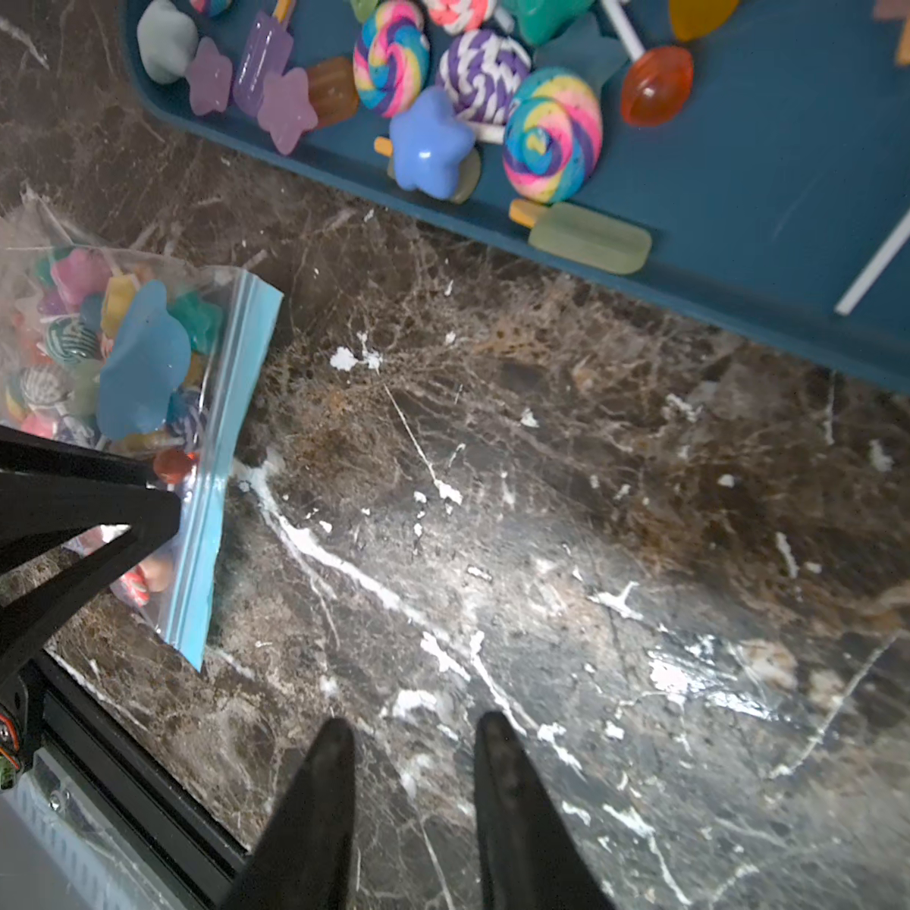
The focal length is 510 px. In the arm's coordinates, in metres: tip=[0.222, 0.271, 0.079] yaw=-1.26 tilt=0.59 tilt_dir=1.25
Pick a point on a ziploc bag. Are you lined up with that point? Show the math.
Ziploc bag: at (124, 339)
Where the gripper would land: (524, 603)
Offset right in the picture ≈ -0.143 m
Offset up in the picture ≈ 0.076 m
Picture right, in the arm's axes = (cos(yaw), sin(yaw)) = (cos(-1.26), sin(-1.26)) = (0.306, -0.952)
Picture up, in the arm's axes = (-sin(yaw), cos(yaw)) = (0.952, 0.306)
Move = offset right × picture right + offset up × picture up = -0.143 × (0.306, -0.952) + 0.076 × (0.952, 0.306) = (0.029, 0.159) m
New position = tip + move = (0.222, 0.271) + (0.029, 0.159) = (0.251, 0.430) m
Length of the move = √(0.029² + 0.159²) = 0.162 m
Lined up (within 0.02 m)? 0.162 ≥ 0.02, so no
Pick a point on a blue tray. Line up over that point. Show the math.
Blue tray: at (772, 187)
Where the gripper would land: (524, 603)
Offset right in the picture ≈ 0.054 m
Offset up in the picture ≈ 0.101 m
Picture right, in the arm's axes = (cos(yaw), sin(yaw)) = (cos(-1.26), sin(-1.26)) = (0.306, -0.952)
Picture up, in the arm's axes = (-sin(yaw), cos(yaw)) = (0.952, 0.306)
Move = offset right × picture right + offset up × picture up = 0.054 × (0.306, -0.952) + 0.101 × (0.952, 0.306) = (0.113, -0.021) m
New position = tip + move = (0.222, 0.271) + (0.113, -0.021) = (0.335, 0.250) m
Length of the move = √(0.113² + (-0.021)²) = 0.115 m
Lined up before the move (within 0.02 m)? 0.115 ≥ 0.02, so no
